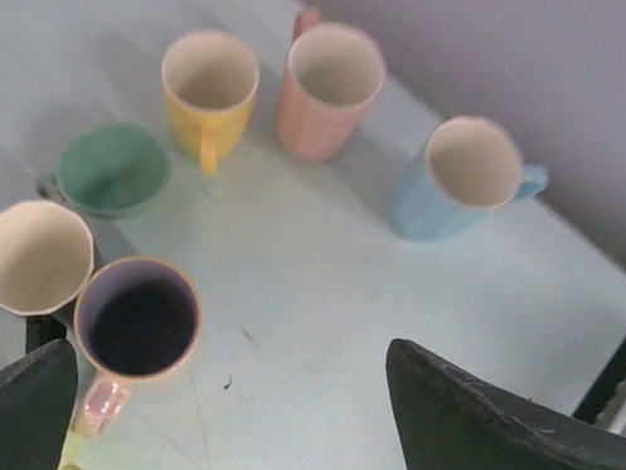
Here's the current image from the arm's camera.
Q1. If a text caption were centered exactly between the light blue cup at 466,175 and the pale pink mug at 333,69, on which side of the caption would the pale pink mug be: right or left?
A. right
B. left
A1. B

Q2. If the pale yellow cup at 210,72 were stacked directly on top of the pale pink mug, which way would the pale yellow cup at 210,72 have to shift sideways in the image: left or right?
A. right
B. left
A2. A

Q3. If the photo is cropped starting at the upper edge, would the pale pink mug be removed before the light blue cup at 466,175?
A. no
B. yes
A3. B

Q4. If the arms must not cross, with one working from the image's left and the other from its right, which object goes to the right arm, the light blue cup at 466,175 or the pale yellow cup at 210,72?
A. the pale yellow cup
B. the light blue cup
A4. B

